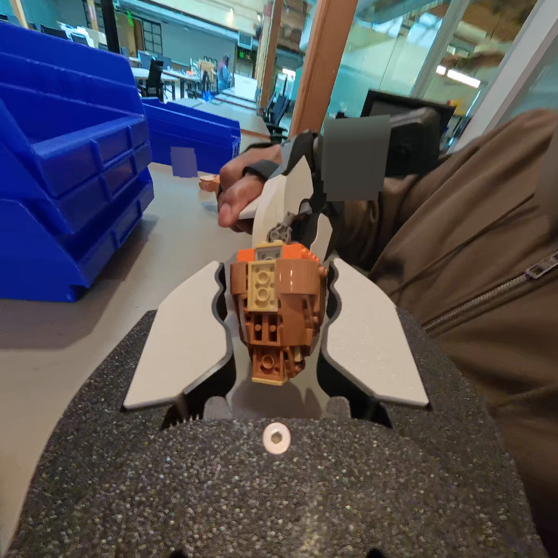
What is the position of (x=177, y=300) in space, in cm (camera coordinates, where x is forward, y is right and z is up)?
(9.5, -4.1, -0.9)

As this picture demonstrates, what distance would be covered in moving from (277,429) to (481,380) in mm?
230

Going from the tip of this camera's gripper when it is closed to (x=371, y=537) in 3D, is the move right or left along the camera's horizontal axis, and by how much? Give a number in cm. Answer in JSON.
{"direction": "right", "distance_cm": 1.6}

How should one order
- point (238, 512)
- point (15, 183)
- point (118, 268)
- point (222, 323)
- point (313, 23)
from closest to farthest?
point (238, 512)
point (222, 323)
point (15, 183)
point (118, 268)
point (313, 23)

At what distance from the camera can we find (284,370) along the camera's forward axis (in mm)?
112

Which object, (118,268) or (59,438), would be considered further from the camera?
(118,268)

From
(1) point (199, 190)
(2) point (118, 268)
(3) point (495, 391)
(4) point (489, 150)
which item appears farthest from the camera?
(1) point (199, 190)

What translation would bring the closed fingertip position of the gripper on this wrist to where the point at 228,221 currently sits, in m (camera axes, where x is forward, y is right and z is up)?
(0.024, -0.036, 0.032)

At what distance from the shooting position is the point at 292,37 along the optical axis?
4955 millimetres

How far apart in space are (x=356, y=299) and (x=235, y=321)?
163mm

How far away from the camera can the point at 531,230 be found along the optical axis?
0.221 metres

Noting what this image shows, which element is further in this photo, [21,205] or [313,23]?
[313,23]

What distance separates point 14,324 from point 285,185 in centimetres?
23.7

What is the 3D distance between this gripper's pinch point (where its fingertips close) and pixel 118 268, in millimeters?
208

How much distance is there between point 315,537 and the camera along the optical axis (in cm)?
3.8

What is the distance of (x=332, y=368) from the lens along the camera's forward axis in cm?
7.0

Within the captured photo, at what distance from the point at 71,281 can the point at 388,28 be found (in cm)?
490.4

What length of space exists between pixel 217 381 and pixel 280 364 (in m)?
0.045

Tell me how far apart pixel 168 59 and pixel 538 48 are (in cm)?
607.0

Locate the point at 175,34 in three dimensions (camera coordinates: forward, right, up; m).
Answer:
(4.873, -2.157, 5.090)

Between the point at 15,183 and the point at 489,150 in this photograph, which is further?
the point at 489,150

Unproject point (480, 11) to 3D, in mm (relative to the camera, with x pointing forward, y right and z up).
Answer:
(2547, 2189, 2907)

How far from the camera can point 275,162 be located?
0.201 metres

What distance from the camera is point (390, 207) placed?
1.265ft

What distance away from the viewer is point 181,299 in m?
0.096

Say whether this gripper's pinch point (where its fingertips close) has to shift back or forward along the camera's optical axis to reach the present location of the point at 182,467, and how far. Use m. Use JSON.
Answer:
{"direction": "back", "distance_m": 0.099}

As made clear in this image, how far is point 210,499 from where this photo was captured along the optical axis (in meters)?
0.042
